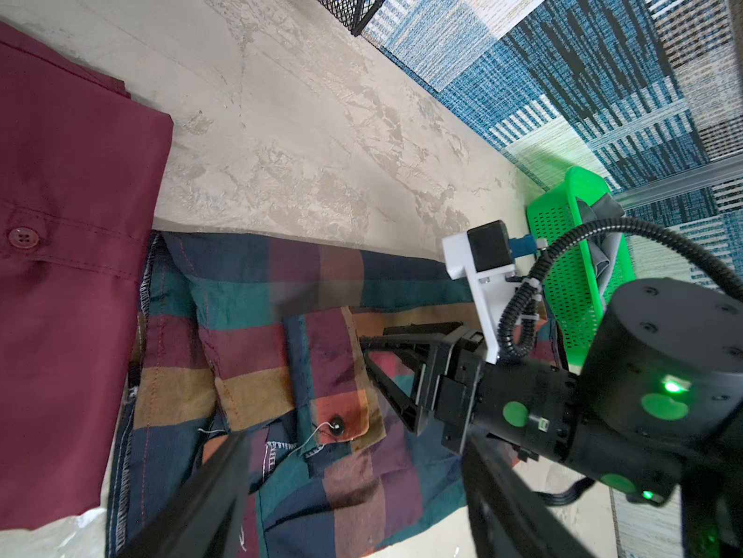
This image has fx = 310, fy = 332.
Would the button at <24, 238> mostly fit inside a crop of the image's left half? yes
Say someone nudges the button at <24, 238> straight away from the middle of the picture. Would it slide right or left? left
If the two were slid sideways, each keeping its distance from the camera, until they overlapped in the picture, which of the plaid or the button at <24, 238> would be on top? the button
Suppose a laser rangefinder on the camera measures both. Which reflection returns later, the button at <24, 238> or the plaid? the plaid
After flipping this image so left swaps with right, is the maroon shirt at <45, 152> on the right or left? right
